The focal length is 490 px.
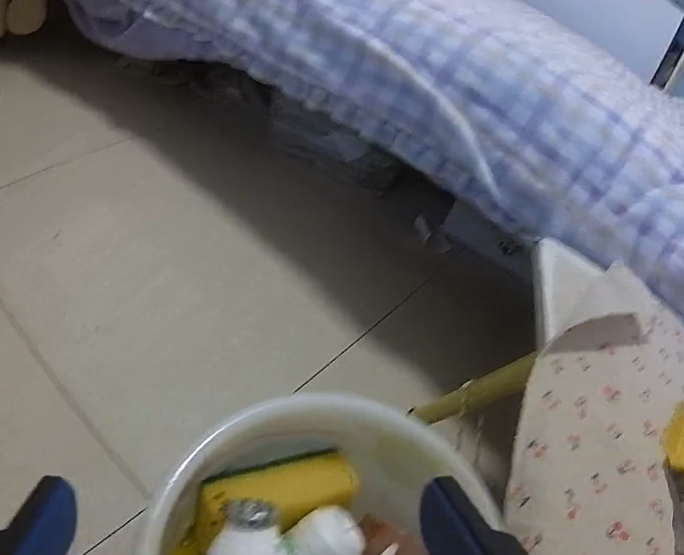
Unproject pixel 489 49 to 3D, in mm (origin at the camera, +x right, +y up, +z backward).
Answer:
(191, 284, -546)

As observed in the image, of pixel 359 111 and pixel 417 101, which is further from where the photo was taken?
pixel 359 111

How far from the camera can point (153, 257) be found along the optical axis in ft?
2.216

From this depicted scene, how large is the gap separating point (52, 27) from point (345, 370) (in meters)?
1.255

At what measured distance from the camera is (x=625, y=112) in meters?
0.514

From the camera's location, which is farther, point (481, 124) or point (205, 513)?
point (481, 124)

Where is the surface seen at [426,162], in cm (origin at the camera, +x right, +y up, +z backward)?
(11.1, 14.9, -61.7)

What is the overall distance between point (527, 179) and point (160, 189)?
577 millimetres

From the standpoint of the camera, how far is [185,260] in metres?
0.694

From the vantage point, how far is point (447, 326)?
789 mm

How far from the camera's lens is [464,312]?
0.830 meters

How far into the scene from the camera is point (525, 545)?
22.2 cm

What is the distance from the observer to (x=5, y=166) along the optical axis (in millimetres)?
719

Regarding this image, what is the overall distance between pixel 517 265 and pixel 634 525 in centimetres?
74.3

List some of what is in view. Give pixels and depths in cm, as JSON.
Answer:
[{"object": "bin", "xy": [179, 490], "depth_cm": 18.2}]

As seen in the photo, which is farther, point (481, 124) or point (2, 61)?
point (2, 61)

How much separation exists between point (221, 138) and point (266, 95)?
172 mm

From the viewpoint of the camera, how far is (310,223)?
0.845m
